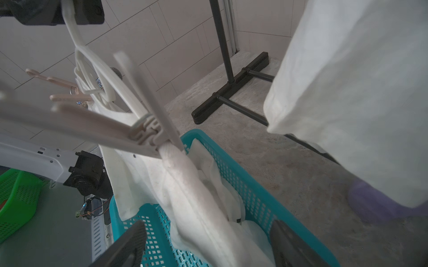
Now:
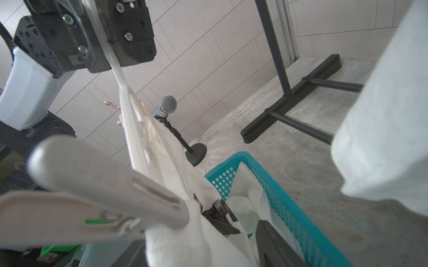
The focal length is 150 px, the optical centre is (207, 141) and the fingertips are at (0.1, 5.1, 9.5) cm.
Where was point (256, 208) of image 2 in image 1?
[209, 177]
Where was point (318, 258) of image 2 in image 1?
[258, 207]
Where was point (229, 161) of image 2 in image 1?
[184, 138]
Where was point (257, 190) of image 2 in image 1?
[209, 161]
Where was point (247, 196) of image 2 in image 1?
[200, 168]
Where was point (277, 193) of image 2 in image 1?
[225, 160]
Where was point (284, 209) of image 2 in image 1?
[231, 172]
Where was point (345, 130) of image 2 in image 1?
[272, 91]
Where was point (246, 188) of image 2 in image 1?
[199, 162]
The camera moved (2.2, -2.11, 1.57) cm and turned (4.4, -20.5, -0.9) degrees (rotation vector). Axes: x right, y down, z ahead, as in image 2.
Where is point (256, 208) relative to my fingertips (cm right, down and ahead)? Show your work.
In image 1: (209, 177)
Lens distortion: small, but non-square pixels can throw off triangulation
Estimated depth ≈ 28.2 cm
Right of the camera ≈ 9.3 cm
Down from the camera ≈ 11.9 cm
From the fingertips = (right, down, depth) − fingertips = (9.3, 11.9, 28.2) − (0.1, 5.1, 9.5) = (9.2, 6.8, 18.7) cm
If I closed now, would that point be between the fingertips? no
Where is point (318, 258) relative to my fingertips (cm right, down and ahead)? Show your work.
In image 1: (258, 207)
Lens distortion: small, but non-square pixels can throw off triangulation
Estimated depth ≈ 19.3 cm
Right of the camera ≈ 14.4 cm
Down from the camera ≈ 14.1 cm
From the fingertips = (right, down, depth) − fingertips = (14.4, 14.1, 19.3) − (0.1, 5.1, 9.5) = (14.3, 9.0, 9.8) cm
If I closed now, would that point be between the fingertips? no
